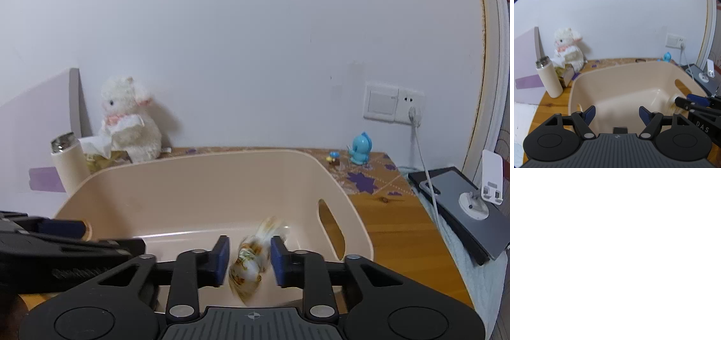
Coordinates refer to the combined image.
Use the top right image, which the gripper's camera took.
Q1. Which object, the white bunny @ (x=568, y=47) or the bottle @ (x=549, y=77), has more distance to the camera?
A1. The white bunny

Q2. Which object, the surface at (x=607, y=5) or the surface at (x=598, y=48), has more distance to the camera?
A2. The surface at (x=598, y=48)

Q3. Which object, the surface at (x=643, y=72) or the surface at (x=549, y=29), has more distance to the camera?
A3. The surface at (x=549, y=29)

Q4. Which object, the surface at (x=659, y=88) or the surface at (x=652, y=38), has more distance to the camera?
A4. The surface at (x=652, y=38)

Q5. Checking: how far is the surface at (x=625, y=33) from my camera right now?
A5. About 47.0 centimetres

Q6. Find the distance between the bottle @ (x=549, y=77) and the white bunny @ (x=568, y=47).
A6. About 18.2 centimetres

